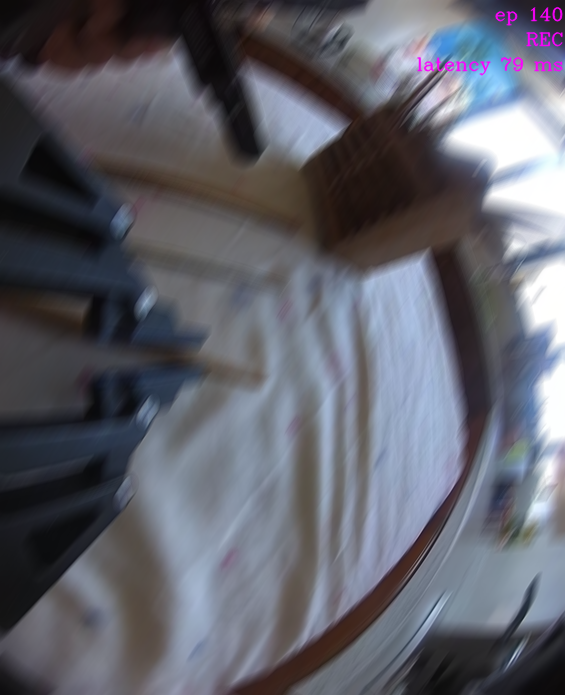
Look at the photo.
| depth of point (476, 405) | 0.92 metres |
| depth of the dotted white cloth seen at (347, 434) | 0.19 metres |
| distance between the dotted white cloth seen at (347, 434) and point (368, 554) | 0.13 metres |
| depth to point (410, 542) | 0.24 metres |
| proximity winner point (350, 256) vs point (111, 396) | point (111, 396) |
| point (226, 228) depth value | 0.16 metres |
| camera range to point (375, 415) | 0.22 metres |
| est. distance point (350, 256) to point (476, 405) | 1.16 metres |
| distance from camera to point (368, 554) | 0.18 metres |
